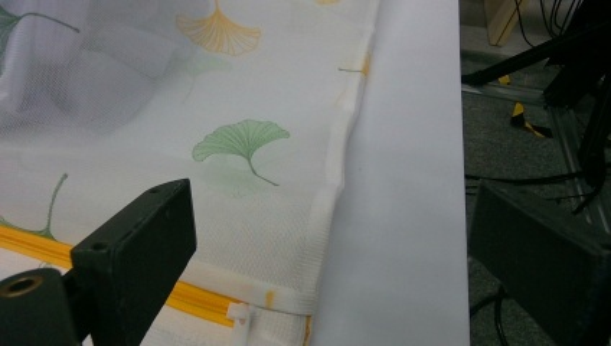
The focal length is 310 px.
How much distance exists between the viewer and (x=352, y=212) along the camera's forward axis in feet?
0.55

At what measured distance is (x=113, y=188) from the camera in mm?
174

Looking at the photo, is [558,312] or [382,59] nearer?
[558,312]

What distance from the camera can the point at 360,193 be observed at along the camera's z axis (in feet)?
0.57

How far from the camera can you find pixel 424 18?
10.81 inches

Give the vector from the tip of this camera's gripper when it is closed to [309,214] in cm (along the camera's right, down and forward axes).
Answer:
(-0.6, 1.3, 4.9)

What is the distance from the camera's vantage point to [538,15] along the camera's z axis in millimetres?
1238

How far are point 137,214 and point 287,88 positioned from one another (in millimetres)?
170

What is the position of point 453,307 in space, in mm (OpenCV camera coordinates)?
(67, 60, 140)

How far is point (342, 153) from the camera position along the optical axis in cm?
18.6

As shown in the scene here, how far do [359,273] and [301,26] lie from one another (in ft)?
0.69

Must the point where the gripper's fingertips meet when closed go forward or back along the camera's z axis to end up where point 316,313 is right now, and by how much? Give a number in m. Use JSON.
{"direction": "forward", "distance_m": 0.025}

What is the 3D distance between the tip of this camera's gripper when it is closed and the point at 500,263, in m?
0.06

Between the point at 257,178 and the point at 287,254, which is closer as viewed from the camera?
the point at 287,254

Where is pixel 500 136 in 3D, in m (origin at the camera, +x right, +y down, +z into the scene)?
(0.651, -0.124, 1.028)

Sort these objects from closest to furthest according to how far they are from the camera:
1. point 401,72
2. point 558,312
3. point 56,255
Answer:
point 558,312
point 56,255
point 401,72

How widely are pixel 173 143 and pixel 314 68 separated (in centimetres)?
11.6

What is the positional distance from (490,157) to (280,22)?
935mm

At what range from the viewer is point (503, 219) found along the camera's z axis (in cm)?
8.0

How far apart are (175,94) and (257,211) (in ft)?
0.38

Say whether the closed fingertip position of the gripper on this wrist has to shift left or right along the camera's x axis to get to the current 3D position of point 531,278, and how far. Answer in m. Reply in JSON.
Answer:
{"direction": "right", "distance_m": 0.043}

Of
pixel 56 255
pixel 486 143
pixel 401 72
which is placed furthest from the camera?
pixel 486 143

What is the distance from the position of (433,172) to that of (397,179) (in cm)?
2.3

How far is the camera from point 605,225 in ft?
2.74

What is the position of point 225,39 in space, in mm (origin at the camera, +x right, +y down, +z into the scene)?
(-62, -107, 248)

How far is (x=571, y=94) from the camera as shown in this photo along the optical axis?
3.451ft

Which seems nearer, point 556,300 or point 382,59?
point 556,300
